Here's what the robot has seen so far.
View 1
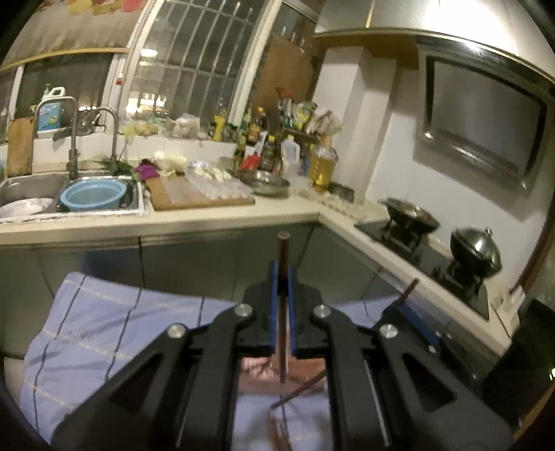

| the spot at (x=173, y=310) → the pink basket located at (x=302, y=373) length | 0.305 m. |
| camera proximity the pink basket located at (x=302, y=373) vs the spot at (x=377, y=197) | The pink basket located at (x=302, y=373). |
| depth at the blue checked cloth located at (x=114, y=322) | 0.304 m. |
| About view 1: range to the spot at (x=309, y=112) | 1.118 m. |
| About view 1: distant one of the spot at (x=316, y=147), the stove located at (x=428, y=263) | The spot at (x=316, y=147). |
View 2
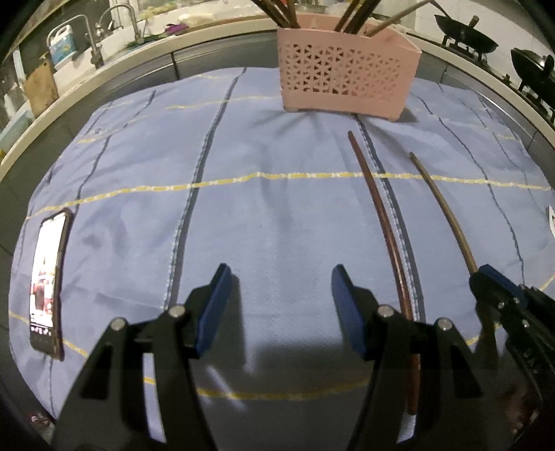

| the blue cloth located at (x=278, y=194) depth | 0.159 m. |
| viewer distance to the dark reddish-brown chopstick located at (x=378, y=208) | 0.152 m. |
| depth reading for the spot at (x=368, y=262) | 0.130 m. |
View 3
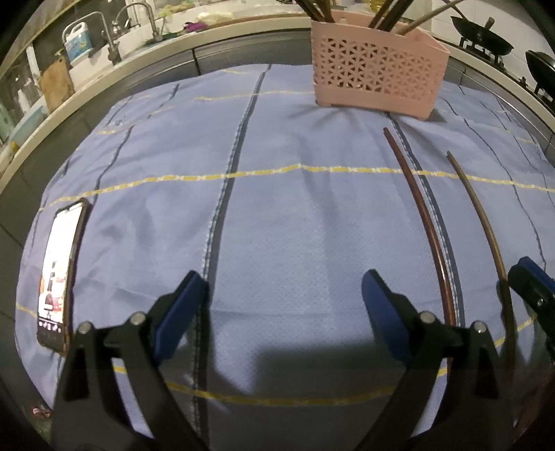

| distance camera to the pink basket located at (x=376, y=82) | 0.184 m. |
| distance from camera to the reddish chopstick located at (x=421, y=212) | 0.133 m. |
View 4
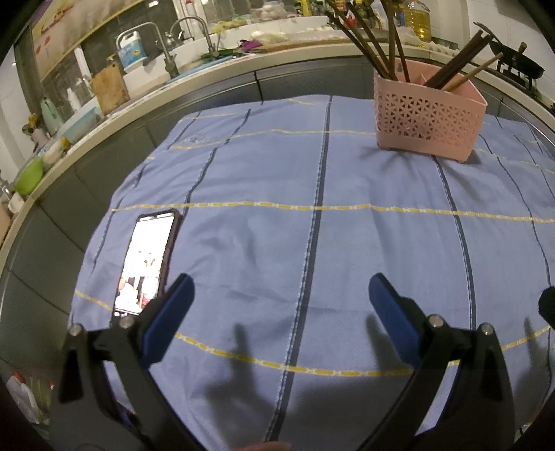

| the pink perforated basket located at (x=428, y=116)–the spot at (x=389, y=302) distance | 0.245 m. |
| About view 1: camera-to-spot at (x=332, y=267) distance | 0.938 m. |
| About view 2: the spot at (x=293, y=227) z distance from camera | 0.145 m. |
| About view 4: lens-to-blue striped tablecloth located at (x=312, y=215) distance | 0.213 m. |
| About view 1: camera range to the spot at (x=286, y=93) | 1.019 m. |
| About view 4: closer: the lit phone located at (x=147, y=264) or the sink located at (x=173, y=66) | The lit phone. |
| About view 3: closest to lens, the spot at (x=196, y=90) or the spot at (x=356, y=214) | The spot at (x=356, y=214). |
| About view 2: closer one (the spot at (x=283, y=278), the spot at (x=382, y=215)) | The spot at (x=283, y=278). |
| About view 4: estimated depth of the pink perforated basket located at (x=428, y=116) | 0.199 m. |
